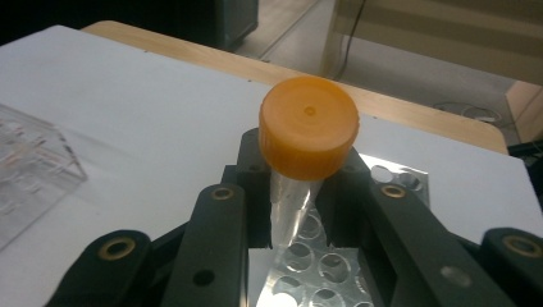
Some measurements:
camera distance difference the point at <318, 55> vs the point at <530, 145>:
85.3 cm
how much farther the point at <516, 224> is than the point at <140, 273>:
24.7 cm
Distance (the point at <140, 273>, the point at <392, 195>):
6.1 cm
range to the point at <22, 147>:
22.8 cm
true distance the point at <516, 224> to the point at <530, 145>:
119.0 cm
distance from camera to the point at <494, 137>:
43.3 cm
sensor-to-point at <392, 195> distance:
7.3 cm
